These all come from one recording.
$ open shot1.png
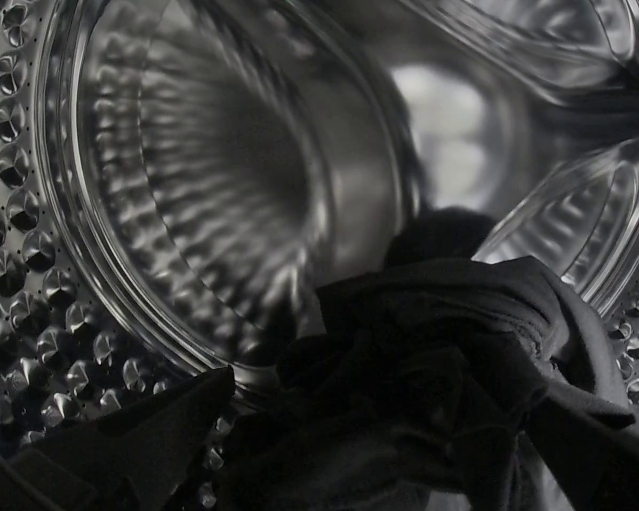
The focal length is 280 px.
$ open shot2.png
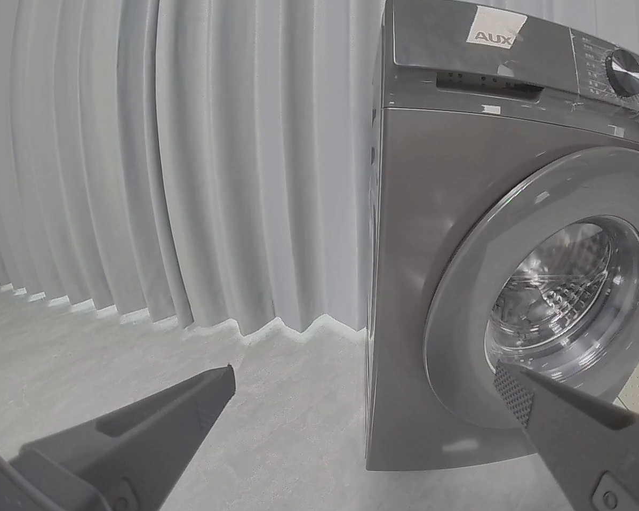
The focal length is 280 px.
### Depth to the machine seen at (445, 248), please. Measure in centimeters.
30.0 cm

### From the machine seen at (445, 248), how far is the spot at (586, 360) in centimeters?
39.4 cm

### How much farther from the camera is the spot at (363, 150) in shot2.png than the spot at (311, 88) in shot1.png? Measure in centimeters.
60.8 cm

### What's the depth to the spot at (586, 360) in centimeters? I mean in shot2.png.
34.9 cm

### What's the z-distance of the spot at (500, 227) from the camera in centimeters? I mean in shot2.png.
27.3 cm

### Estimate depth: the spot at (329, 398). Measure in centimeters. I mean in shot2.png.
75.9 cm

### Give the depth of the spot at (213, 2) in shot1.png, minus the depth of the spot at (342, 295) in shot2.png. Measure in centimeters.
-85.9 cm

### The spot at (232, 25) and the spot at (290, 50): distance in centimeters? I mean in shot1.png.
3.7 cm

